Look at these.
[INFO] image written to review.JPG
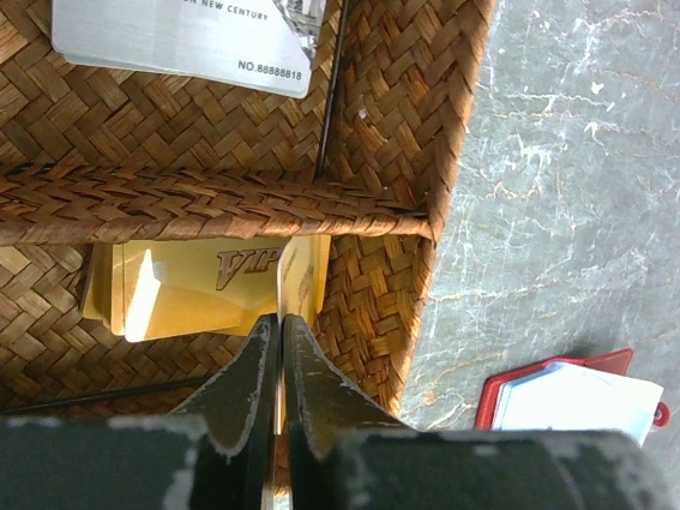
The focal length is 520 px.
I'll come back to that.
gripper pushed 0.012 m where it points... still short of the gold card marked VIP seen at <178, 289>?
Yes.

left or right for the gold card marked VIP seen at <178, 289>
left

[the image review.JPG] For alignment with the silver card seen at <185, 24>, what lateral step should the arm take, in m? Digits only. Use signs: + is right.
-0.030

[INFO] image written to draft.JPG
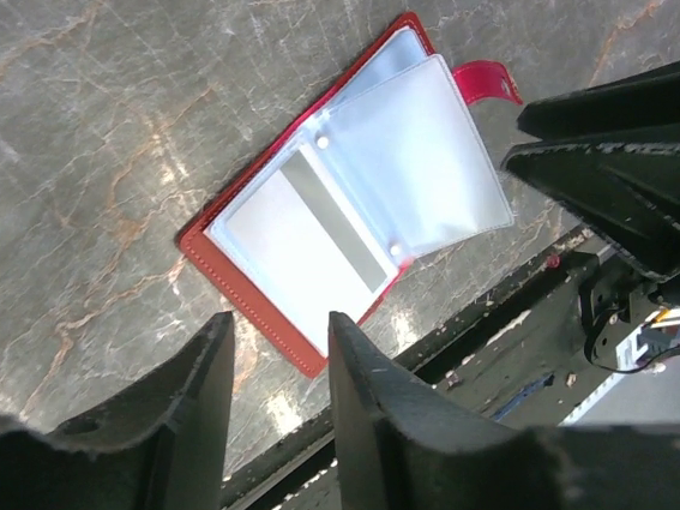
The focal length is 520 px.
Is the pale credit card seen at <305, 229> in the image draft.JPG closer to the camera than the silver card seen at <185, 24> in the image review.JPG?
No.

